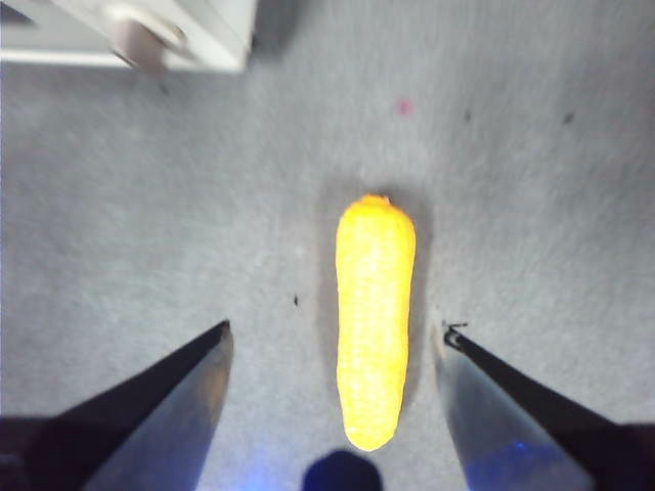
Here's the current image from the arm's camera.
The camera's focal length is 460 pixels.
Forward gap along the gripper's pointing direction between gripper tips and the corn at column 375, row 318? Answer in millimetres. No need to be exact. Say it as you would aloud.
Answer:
ninety-four millimetres
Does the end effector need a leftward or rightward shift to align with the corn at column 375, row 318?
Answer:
right
